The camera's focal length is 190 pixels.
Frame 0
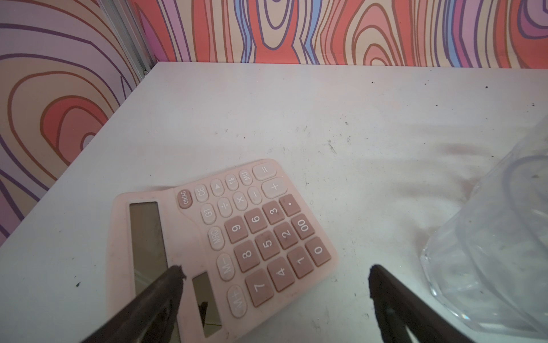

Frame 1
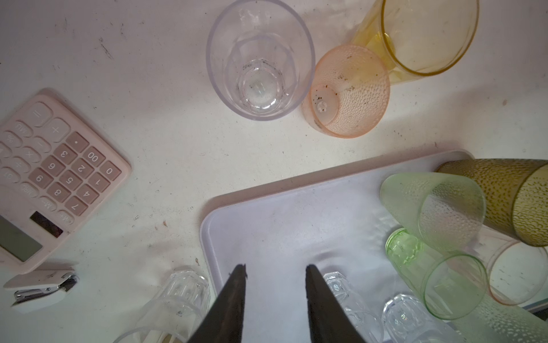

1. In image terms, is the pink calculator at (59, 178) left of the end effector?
yes
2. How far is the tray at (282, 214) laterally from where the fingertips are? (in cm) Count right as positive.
1.1
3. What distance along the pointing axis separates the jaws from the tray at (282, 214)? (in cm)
14.1
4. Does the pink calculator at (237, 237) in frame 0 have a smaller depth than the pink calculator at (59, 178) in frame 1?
yes
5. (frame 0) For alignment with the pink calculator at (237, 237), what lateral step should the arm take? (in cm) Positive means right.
-2.8
